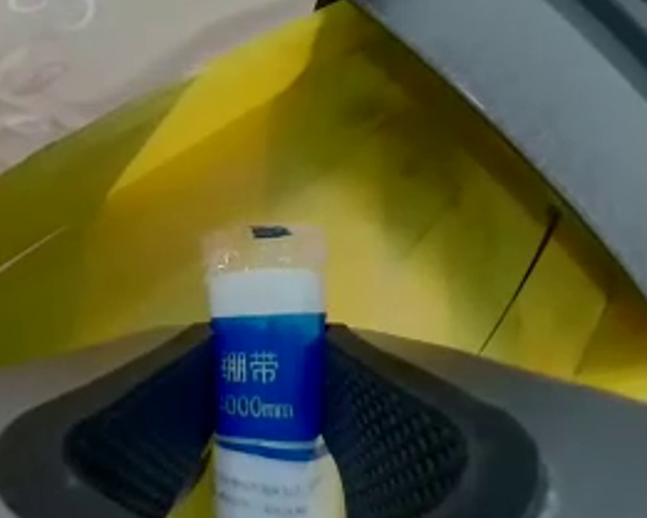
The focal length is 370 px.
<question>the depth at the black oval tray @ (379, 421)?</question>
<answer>not found</answer>
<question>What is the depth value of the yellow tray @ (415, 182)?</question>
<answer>about 171mm</answer>
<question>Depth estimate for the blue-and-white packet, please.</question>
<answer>about 108mm</answer>
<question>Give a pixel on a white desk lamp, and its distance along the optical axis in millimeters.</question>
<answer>not in the image</answer>
